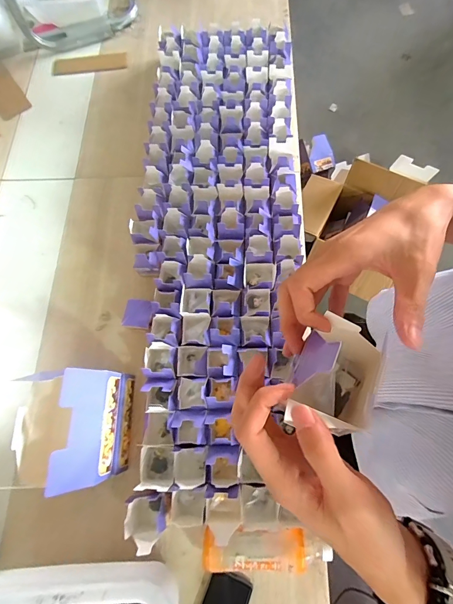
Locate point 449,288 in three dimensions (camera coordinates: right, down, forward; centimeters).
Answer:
(24.9, -1.6, 36.5)

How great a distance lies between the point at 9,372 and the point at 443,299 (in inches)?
33.19

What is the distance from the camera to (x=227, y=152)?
786 mm

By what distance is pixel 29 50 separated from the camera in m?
1.047

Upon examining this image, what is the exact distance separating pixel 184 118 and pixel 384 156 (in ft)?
5.035

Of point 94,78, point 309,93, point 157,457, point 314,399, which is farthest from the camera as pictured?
point 309,93

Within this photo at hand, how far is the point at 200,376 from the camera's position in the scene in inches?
26.62

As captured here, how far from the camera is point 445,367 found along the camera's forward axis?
334 mm

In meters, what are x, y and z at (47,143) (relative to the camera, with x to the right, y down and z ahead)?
(-0.506, -0.455, 0.969)

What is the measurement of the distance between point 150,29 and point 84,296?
92.2 centimetres

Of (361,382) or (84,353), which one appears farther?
(84,353)

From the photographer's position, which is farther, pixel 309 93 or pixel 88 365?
pixel 309 93

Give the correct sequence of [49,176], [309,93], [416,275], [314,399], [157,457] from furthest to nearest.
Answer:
[309,93] → [49,176] → [157,457] → [314,399] → [416,275]

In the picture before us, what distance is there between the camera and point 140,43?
104.3 centimetres

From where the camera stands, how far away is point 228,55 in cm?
87.9

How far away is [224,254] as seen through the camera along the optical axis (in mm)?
717

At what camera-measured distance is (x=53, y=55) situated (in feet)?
3.448

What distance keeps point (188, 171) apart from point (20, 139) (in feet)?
1.758

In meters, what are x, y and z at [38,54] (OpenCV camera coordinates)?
(-0.589, -0.784, 1.054)

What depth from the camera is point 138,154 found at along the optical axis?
1058 mm

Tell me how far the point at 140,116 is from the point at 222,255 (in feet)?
2.100

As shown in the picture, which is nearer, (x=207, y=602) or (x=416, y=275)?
(x=416, y=275)

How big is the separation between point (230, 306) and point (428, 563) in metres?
0.510
